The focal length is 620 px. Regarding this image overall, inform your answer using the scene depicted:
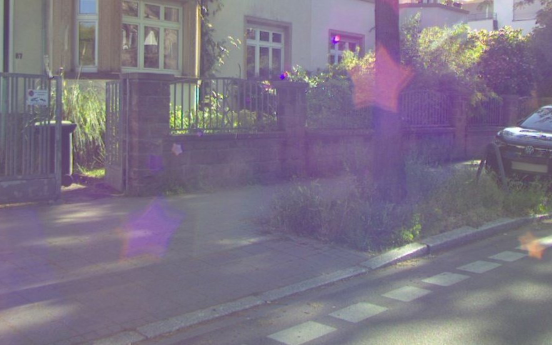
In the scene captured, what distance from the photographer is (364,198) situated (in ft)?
28.4

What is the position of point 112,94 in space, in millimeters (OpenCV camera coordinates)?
(-2651, -1206, 9785)

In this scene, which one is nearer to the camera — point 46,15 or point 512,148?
point 512,148

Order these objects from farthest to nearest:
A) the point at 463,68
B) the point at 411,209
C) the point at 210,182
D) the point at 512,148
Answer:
the point at 463,68 → the point at 512,148 → the point at 210,182 → the point at 411,209

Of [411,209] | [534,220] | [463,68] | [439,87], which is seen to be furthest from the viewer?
[463,68]

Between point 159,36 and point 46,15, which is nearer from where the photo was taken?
point 46,15

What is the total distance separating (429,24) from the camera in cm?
2323

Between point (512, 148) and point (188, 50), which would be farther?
point (188, 50)

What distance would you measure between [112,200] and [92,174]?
7.69 ft

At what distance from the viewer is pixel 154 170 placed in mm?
9293

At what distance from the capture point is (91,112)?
11.7 meters

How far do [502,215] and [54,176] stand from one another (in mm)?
6041

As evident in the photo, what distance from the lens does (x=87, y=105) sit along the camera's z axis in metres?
11.7

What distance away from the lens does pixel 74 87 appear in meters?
12.1

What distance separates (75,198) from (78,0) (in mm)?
8141

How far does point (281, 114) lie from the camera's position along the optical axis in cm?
1157

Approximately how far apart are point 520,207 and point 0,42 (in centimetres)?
1057

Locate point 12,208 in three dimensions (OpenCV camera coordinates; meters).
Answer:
(-3.31, 0.44, 7.60)

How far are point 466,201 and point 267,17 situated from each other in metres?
11.1

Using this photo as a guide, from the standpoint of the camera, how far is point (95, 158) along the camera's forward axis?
1174cm

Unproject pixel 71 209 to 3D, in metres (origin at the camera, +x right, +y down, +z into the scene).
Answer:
(-2.58, 0.45, 7.70)

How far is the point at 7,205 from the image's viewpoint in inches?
306

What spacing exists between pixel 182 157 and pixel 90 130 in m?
3.09
